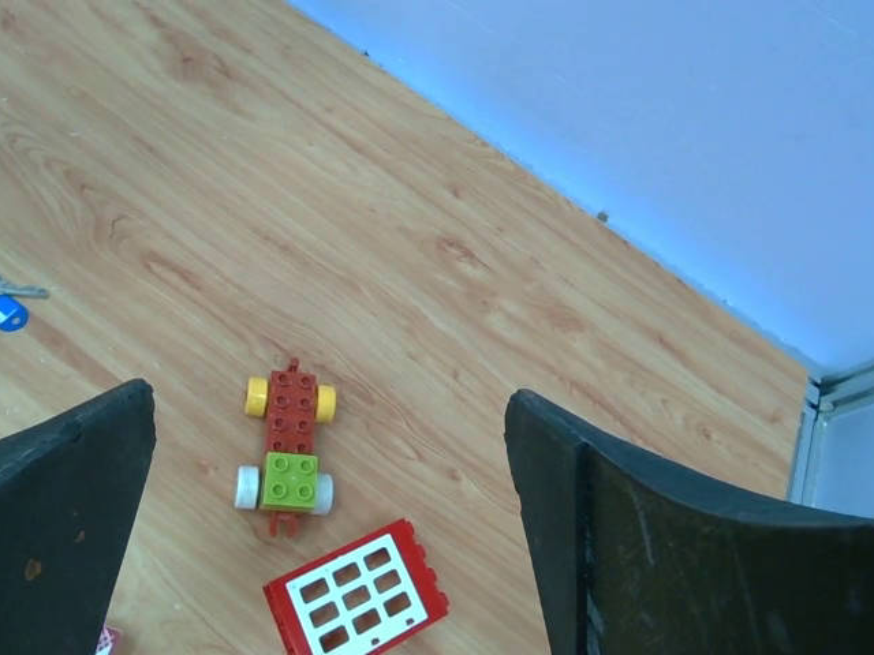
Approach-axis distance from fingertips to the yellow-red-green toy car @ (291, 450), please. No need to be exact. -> Approximately 101 mm.
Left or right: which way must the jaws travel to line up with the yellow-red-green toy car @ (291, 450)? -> Left.
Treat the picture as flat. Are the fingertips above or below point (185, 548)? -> Above.
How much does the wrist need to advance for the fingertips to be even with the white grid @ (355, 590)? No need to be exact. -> Approximately 21 mm.
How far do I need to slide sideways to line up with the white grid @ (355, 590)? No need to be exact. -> Right 8 mm.
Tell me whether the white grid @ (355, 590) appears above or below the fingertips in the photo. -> Below.
